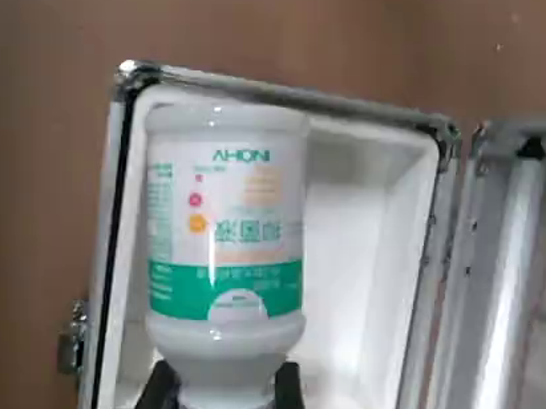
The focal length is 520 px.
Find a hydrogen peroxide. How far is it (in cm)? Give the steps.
Position in the image: (225, 247)
Opposite edges: (149, 286), (302, 286)
Size in pixels = 302 - 149 = 153 px
Actual size ≈ 4.1 cm
Distance = focal length × actual size / size in pixels = 520 × 4.1 / 153 = 13.9 cm
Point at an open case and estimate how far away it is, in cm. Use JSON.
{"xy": [362, 239], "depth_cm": 28.1}
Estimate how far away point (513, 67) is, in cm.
37.6
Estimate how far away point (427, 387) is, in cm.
25.1
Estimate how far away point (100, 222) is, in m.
0.218
